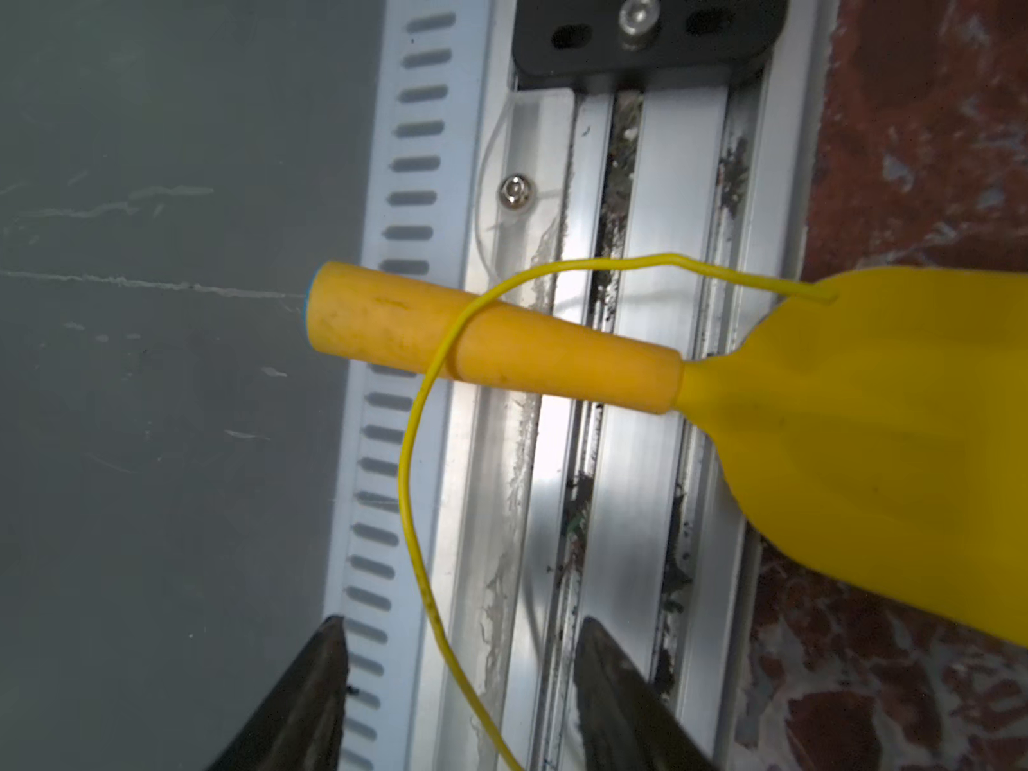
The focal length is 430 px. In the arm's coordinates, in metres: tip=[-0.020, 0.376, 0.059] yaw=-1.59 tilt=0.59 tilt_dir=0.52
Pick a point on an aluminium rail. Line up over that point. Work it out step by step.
Aluminium rail: at (633, 482)
Spot straight below the gripper: (498, 559)
Gap right in the picture ≈ 0.041 m
Gap up in the picture ≈ 0.025 m
Picture right, in the arm's axes = (cos(yaw), sin(yaw)) = (cos(-1.59), sin(-1.59)) = (-0.019, -1.000)
Picture up, in the arm's axes = (-sin(yaw), cos(yaw)) = (1.000, -0.019)
Move = gap right * picture right + gap up * picture up = 0.041 * (-0.019, -1.000) + 0.025 * (1.000, -0.019) = (0.024, -0.041) m
Target = tip + move = (-0.020, 0.376) + (0.024, -0.041) = (0.004, 0.335) m
Distance to move = sqrt(0.024^2 + (-0.041)^2) = 0.048 m
Lined up before moving (within 0.02 m)? 0.048 >= 0.02, so no
